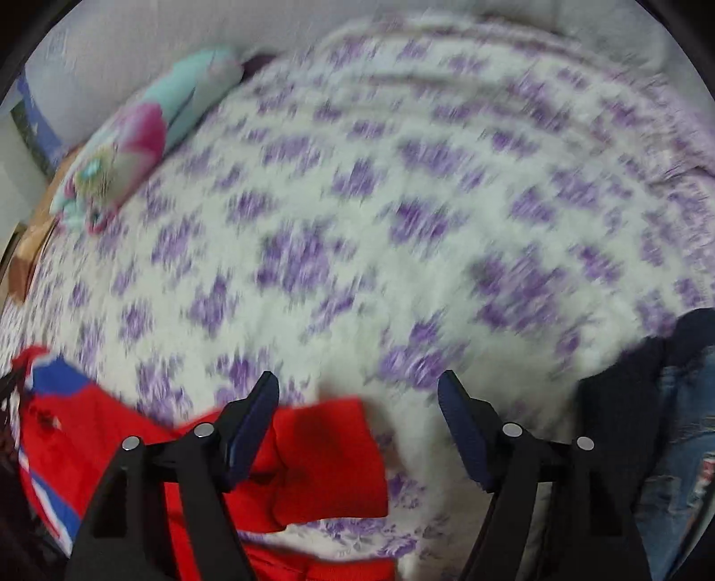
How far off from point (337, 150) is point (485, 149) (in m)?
0.151

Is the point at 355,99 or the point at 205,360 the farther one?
the point at 355,99

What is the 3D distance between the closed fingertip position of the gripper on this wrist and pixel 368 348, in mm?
34

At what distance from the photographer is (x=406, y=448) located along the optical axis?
0.134m

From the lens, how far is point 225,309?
0.188 meters

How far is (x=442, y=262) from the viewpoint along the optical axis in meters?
0.178

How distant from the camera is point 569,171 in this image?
0.195 m

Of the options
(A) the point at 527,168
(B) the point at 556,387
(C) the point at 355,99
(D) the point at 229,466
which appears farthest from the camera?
(C) the point at 355,99

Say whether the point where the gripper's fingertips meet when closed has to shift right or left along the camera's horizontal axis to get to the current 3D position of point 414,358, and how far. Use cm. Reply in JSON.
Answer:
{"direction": "right", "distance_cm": 3.2}

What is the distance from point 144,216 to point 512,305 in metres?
0.407

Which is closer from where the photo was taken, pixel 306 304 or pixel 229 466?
pixel 229 466

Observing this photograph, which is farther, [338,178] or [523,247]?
[338,178]

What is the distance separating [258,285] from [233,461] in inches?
5.72

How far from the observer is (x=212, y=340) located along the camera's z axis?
179mm

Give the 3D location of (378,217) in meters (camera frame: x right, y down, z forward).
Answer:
(0.016, -0.065, 0.202)

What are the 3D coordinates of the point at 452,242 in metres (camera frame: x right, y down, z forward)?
(0.067, -0.043, 0.183)

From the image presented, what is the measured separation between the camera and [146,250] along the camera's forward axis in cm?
23.7

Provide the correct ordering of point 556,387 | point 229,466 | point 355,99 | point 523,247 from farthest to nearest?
point 355,99 → point 523,247 → point 556,387 → point 229,466

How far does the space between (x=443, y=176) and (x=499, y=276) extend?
0.104 metres

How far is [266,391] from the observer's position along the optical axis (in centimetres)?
9.9

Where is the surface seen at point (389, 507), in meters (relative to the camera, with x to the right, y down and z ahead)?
(0.018, 0.113, 0.121)

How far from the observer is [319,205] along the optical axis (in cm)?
21.7

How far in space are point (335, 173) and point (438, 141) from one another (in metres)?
0.110

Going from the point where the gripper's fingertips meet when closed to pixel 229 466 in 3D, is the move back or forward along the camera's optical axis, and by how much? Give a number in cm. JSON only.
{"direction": "back", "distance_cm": 6.8}

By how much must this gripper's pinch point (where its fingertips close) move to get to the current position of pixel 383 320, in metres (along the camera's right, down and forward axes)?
(0.015, -0.026, 0.038)

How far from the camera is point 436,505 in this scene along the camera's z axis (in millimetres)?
117

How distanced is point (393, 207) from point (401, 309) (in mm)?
86
